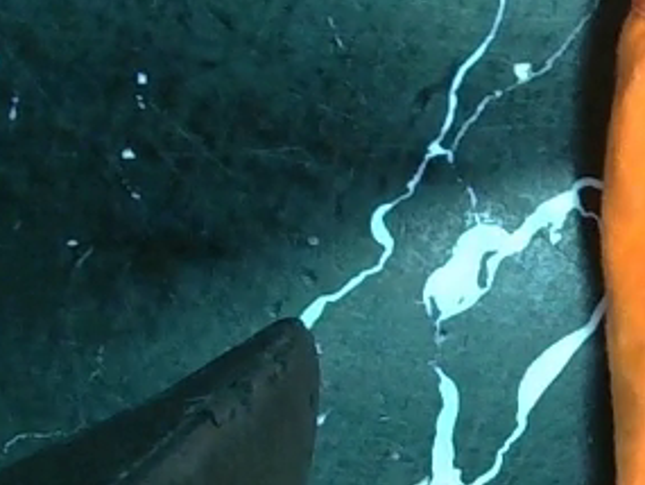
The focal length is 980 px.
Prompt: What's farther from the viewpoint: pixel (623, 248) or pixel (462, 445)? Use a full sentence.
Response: Between pixel (462, 445) and pixel (623, 248), the one that lies farther from the camera is pixel (462, 445).

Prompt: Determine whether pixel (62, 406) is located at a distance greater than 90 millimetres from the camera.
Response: Yes

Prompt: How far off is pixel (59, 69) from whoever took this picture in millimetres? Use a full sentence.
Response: Along the camera's viewing axis, pixel (59, 69) is 158 millimetres out.

